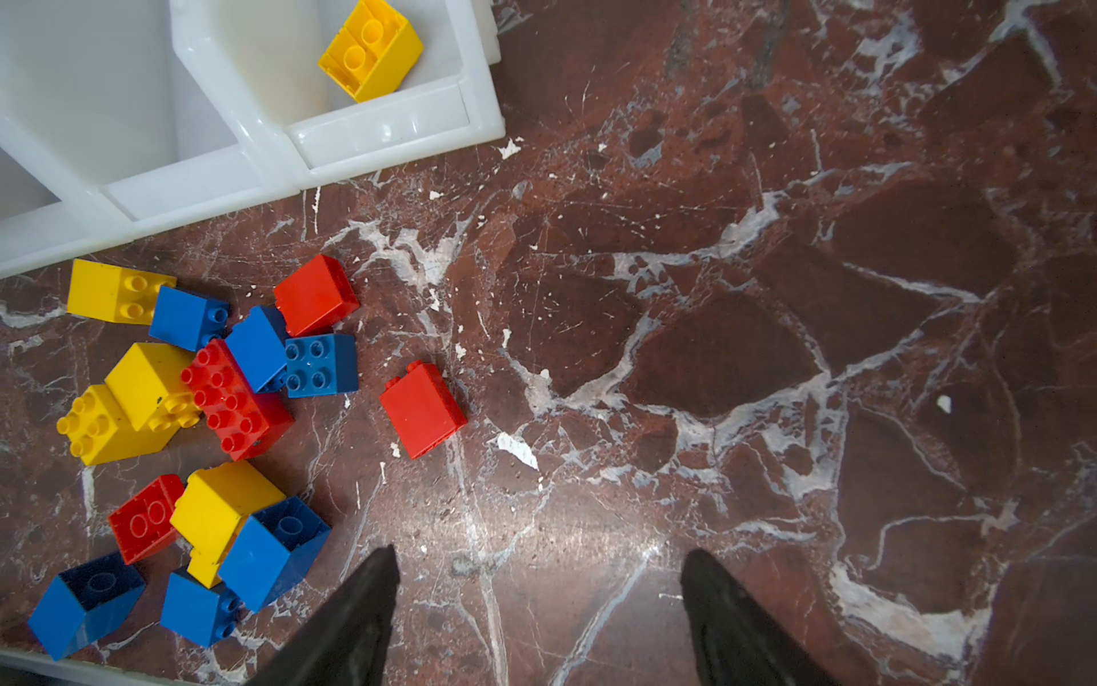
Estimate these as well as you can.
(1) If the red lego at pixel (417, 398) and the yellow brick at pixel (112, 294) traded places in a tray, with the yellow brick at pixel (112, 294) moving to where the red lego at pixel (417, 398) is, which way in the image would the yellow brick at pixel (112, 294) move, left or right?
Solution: Right
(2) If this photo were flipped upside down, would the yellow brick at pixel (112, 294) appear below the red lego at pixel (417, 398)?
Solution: Yes
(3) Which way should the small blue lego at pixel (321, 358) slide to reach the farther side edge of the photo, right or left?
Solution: Right
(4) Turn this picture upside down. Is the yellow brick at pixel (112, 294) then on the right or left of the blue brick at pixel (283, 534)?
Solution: Right
